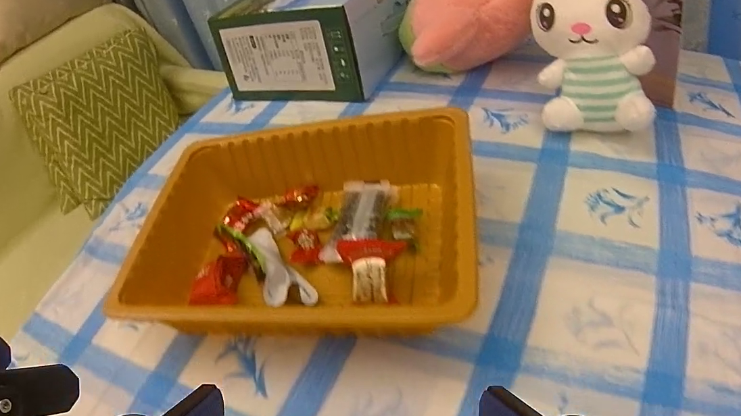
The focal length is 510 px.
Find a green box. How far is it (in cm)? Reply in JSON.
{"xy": [317, 32], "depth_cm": 53.1}
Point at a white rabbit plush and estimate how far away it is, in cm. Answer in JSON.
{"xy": [591, 23], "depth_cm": 38.3}
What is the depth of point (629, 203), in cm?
38.6
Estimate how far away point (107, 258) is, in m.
0.495
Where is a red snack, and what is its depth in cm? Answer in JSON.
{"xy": [216, 285], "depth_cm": 39.3}
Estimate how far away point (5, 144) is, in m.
1.058
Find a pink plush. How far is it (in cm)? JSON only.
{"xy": [467, 14], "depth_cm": 50.6}
